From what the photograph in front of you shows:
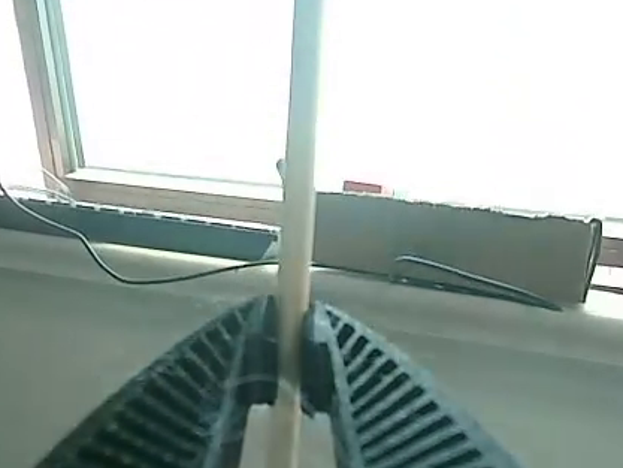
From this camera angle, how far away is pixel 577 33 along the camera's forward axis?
0.656 metres

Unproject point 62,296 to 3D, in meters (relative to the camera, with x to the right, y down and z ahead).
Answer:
(-0.188, 0.047, 0.519)

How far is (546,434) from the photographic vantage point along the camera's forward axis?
41.5cm

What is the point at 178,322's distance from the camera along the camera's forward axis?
1.612ft

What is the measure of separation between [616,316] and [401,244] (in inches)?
5.15

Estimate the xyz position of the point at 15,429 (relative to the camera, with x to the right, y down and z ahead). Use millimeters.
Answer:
(-227, 150, 539)

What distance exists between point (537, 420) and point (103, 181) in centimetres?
64.8

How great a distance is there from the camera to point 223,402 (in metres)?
0.100

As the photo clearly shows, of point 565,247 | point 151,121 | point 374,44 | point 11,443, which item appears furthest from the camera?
point 151,121

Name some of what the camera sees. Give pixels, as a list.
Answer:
- bright window (510,8)

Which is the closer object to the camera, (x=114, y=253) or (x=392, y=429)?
(x=392, y=429)

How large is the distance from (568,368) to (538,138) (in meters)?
0.377

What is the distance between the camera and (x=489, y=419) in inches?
16.78

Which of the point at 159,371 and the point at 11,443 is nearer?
the point at 159,371

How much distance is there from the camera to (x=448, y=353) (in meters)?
0.432

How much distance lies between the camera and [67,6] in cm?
80.0

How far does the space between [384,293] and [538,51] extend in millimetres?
384

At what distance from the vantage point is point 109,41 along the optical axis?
80.8 cm
